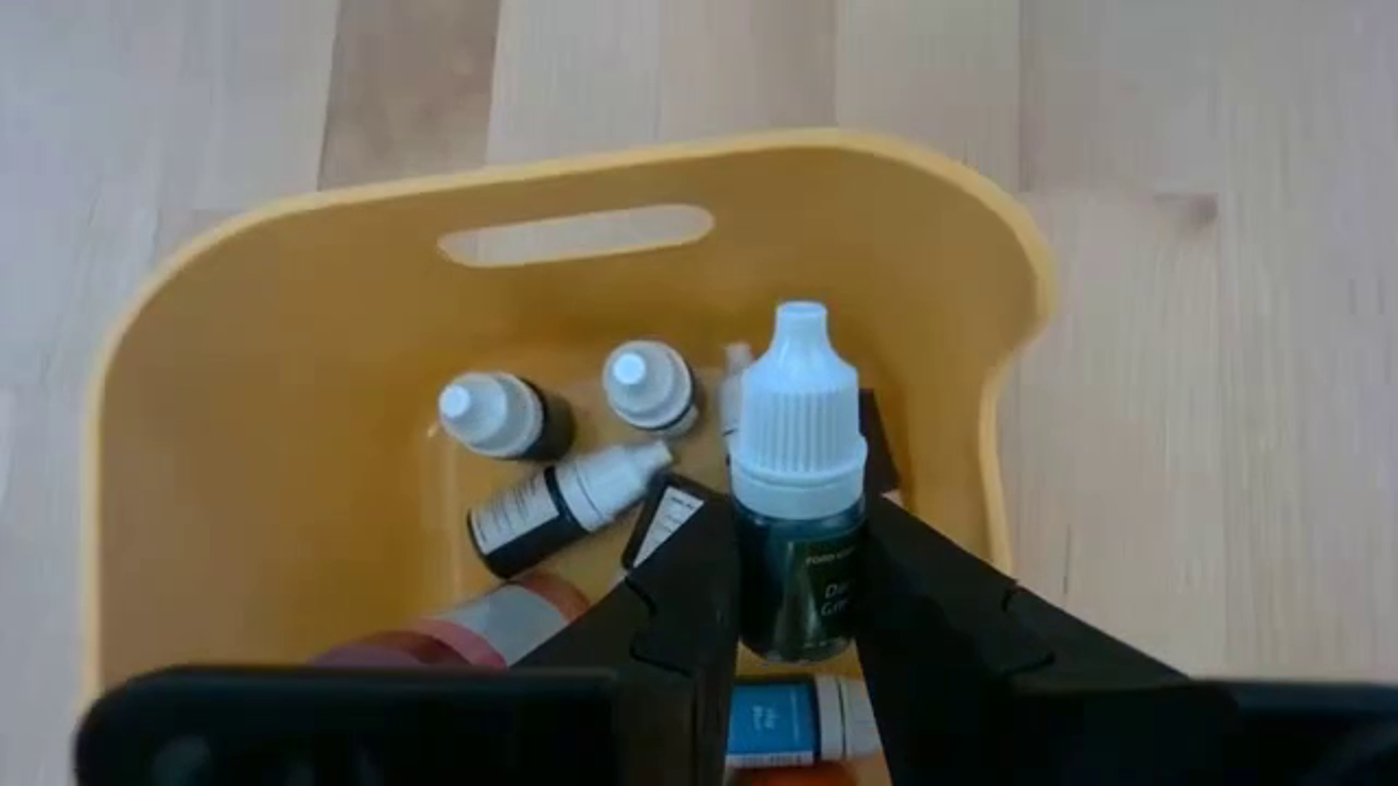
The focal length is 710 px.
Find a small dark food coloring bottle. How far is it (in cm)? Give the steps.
Location: (507, 418)
Endpoints: (502, 458), (509, 373)
Size in pixels = √((509 − 502)² + (458 − 373)²) = 85 px
True size ≈ 1.7 cm
Distance from the camera = focal length × true size / size in pixels = 710 × 1.7 / 85 = 14.2 cm
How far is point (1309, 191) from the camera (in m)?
0.166
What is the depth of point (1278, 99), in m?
0.169
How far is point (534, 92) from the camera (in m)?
0.183
